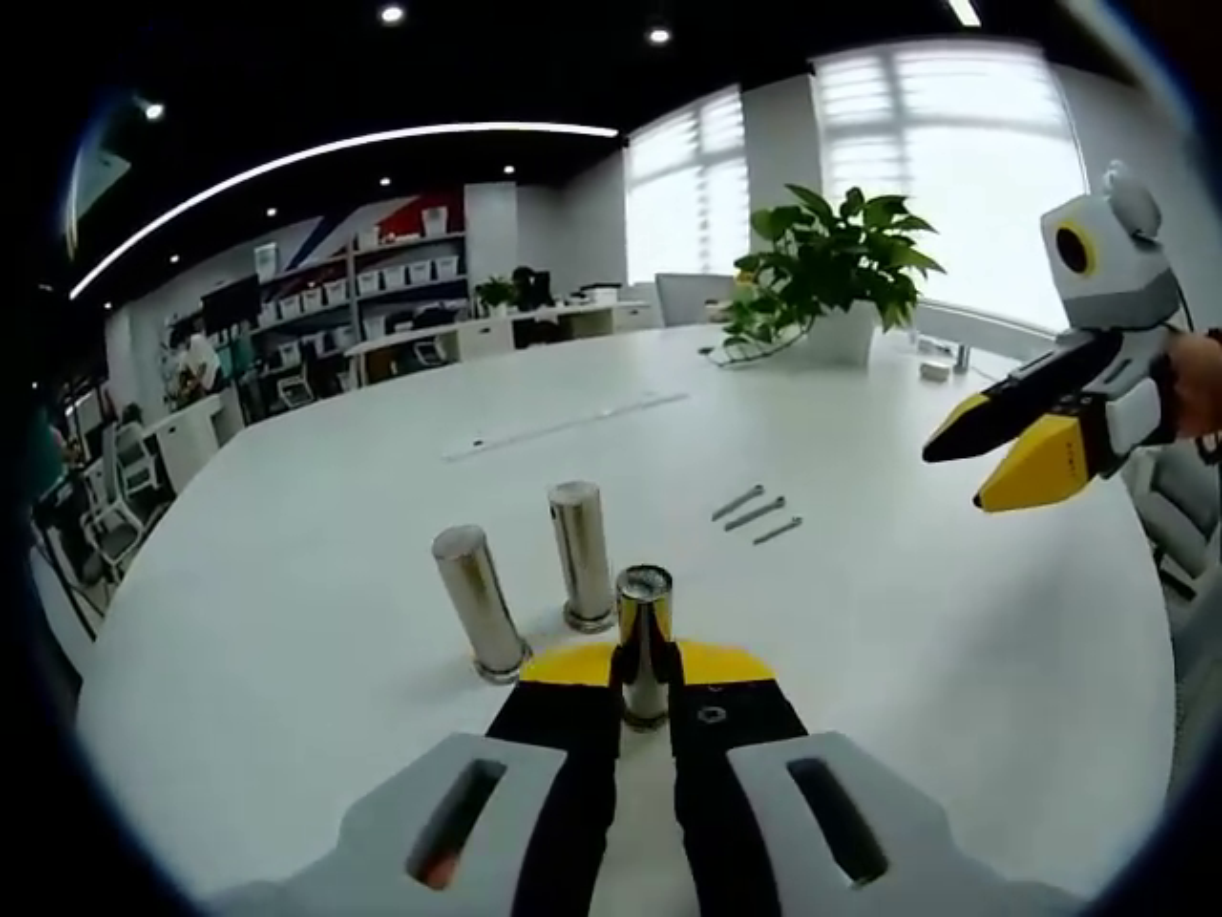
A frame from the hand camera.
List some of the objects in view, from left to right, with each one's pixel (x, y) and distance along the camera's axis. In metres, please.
white storage bin: [337, 291], 3.583 m
white storage bin: [369, 281], 3.773 m
white storage bin: [436, 220], 4.035 m
white storage bin: [447, 266], 4.311 m
white storage bin: [474, 341], 2.613 m
green potted plant: [497, 293], 3.004 m
office chair: [682, 298], 1.597 m
green potted plant: [825, 274], 0.598 m

